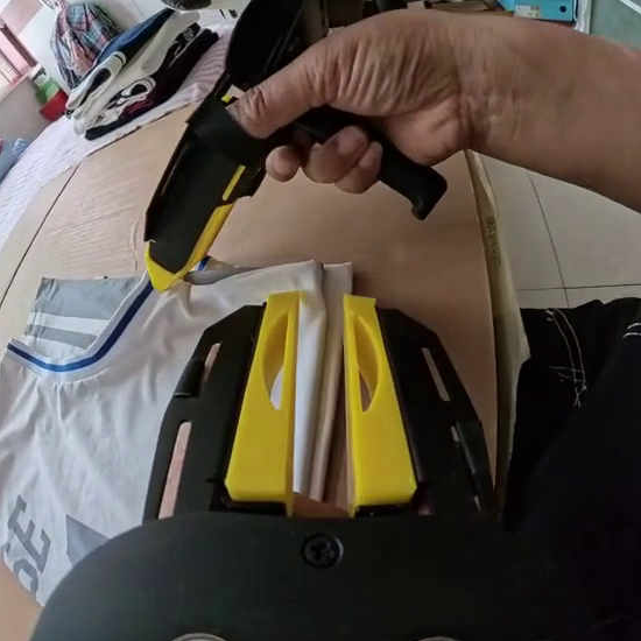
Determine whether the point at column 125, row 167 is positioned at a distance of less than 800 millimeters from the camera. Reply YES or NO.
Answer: YES
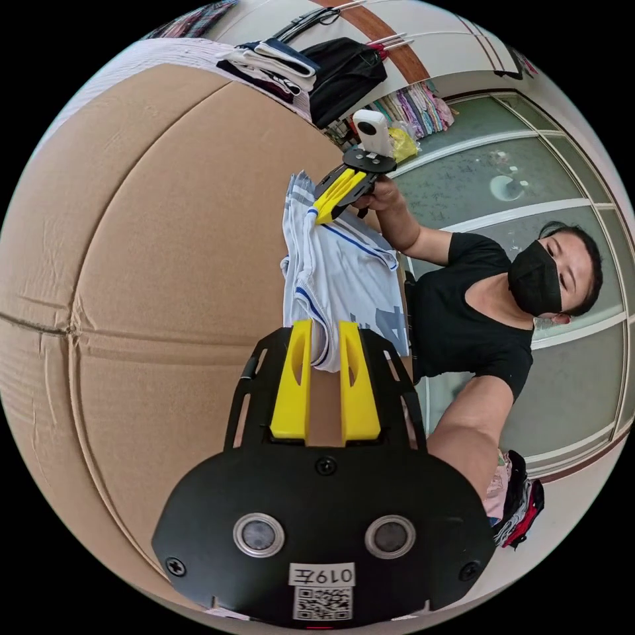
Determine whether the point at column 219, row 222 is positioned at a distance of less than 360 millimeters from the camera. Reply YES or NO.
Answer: YES
